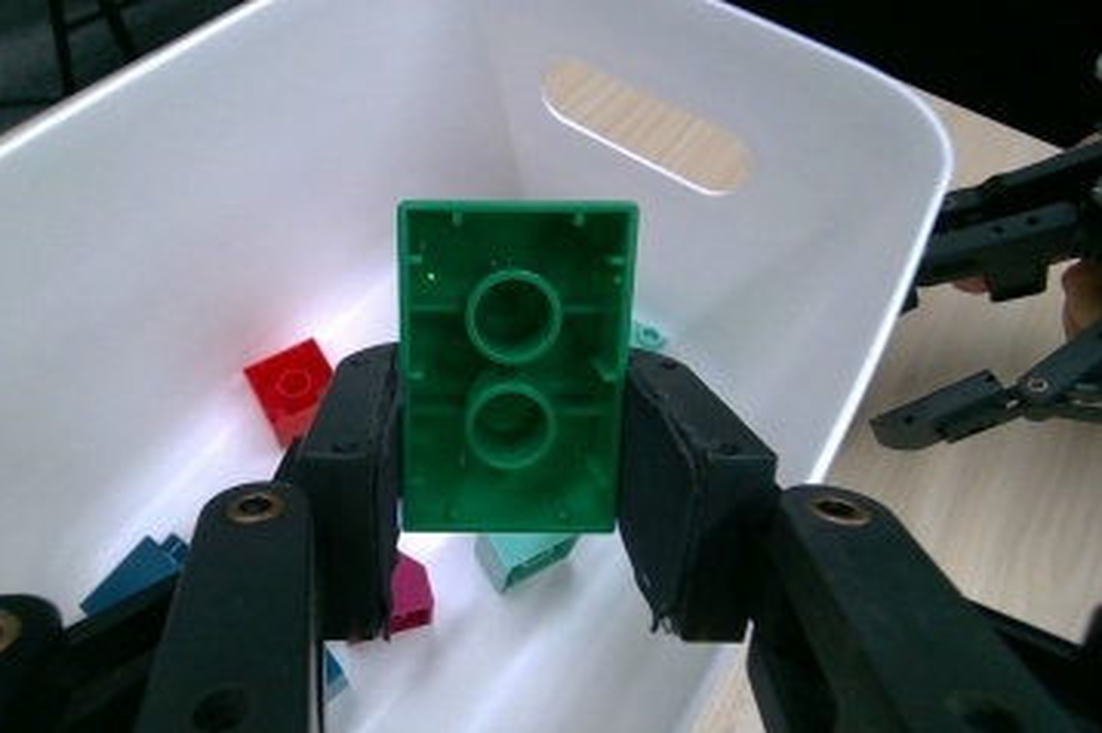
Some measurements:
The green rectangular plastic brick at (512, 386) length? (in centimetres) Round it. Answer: About 5cm.
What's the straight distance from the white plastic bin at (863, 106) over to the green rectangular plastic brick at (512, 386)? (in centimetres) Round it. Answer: About 17cm.
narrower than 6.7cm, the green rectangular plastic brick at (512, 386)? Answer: Yep.
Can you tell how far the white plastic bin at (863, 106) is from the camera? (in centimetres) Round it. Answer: About 19cm.
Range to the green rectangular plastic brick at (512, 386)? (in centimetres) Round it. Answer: About 10cm.
